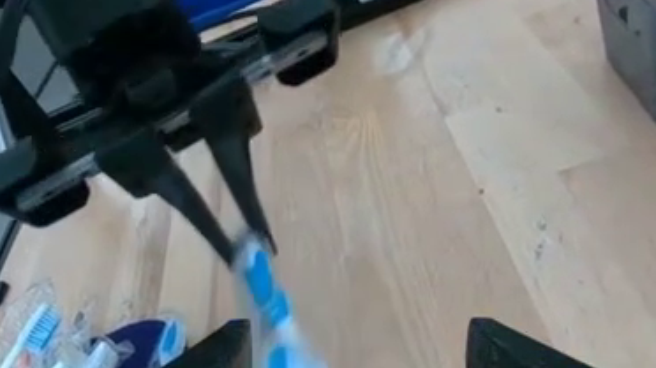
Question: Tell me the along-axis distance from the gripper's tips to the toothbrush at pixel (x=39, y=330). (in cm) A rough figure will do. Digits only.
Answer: 21

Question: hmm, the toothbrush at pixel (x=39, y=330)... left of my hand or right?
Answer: left

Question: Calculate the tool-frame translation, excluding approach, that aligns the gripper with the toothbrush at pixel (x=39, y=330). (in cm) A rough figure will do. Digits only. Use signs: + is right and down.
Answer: (-17, 12)

